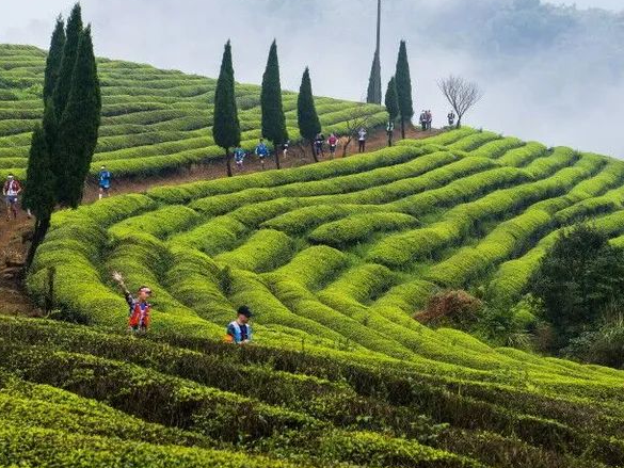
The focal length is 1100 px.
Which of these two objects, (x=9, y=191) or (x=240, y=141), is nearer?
(x=9, y=191)

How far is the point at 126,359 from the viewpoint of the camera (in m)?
19.0

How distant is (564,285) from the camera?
43.1 meters

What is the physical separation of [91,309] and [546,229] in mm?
36130

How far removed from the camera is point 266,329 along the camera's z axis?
1175 inches

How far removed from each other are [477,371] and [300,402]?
313 inches

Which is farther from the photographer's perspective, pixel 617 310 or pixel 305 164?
pixel 305 164

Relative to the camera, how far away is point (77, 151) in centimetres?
3674

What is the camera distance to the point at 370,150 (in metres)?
78.8

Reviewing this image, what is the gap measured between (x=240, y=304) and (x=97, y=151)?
28.5 metres

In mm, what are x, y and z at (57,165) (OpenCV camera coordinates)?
(-8360, -2244, 36202)

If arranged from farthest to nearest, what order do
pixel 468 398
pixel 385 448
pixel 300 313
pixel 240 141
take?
pixel 240 141
pixel 300 313
pixel 468 398
pixel 385 448

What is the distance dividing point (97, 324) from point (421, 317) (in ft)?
55.3

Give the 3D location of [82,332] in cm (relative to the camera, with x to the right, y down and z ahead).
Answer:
(-448, 191, 2172)

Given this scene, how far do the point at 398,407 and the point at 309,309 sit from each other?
58.8ft

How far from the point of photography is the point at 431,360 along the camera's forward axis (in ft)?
95.9

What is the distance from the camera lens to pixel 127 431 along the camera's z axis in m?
14.7

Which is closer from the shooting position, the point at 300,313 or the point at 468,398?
the point at 468,398

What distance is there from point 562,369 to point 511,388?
10782 millimetres

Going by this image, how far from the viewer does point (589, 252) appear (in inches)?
1737

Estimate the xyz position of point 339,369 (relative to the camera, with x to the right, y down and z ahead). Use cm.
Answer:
(49, 239, 1961)

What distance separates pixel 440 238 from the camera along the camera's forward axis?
5240cm

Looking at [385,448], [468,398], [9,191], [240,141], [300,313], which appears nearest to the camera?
[385,448]
